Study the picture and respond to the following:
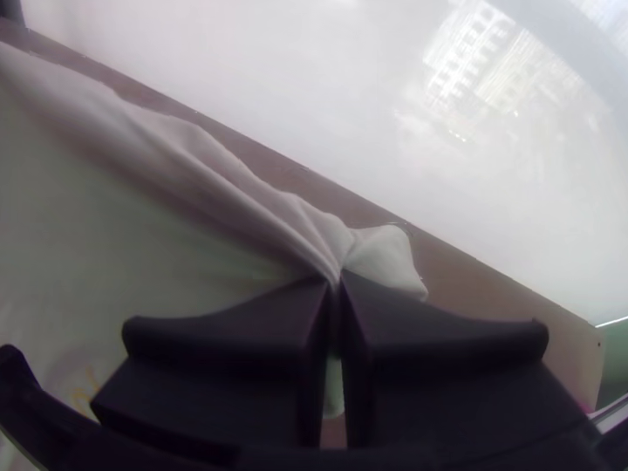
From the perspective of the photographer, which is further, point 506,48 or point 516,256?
point 516,256

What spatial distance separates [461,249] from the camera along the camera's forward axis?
239 mm

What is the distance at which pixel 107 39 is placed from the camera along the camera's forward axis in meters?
0.22

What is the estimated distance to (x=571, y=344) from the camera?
0.710 feet

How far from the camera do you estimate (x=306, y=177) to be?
0.705 feet

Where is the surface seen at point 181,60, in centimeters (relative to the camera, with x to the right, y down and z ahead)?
(-13.1, -16.1, 23.1)

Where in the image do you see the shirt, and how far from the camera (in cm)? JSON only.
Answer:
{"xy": [92, 201], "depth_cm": 16.1}

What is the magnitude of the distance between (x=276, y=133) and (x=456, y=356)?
0.22 meters

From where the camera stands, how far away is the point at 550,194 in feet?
0.86

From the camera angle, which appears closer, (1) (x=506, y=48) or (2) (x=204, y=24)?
(1) (x=506, y=48)

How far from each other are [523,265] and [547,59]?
0.682 ft

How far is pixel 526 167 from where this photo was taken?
256mm

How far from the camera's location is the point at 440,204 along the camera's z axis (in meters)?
0.25

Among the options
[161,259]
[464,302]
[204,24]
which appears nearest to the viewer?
[161,259]

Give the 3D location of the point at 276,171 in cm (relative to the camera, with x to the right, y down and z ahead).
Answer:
(-2.8, -4.6, 21.1)

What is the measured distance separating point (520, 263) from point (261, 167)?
0.847 ft

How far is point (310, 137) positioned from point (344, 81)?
0.07 meters

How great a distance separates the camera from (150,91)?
21.1cm
